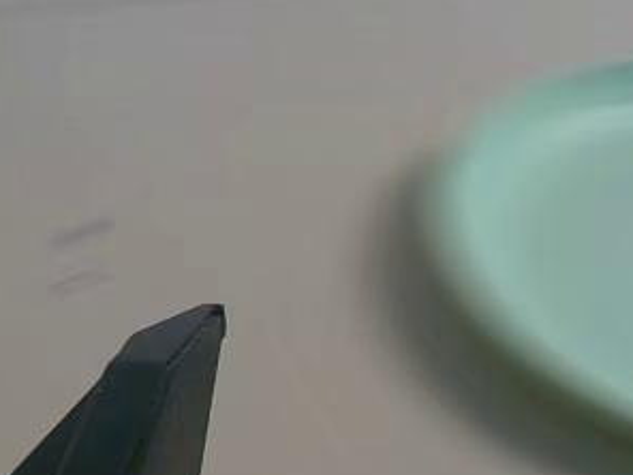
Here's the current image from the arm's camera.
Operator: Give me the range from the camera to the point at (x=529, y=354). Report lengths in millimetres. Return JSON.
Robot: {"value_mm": 243}
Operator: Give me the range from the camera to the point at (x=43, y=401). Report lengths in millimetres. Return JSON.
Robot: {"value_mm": 250}
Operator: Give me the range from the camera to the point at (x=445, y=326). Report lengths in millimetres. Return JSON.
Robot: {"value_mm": 257}
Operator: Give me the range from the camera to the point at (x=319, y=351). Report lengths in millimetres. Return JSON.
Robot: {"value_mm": 254}
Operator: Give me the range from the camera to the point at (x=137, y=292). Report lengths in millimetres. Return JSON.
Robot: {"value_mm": 277}
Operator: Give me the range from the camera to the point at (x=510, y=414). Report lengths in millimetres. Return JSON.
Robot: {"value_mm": 231}
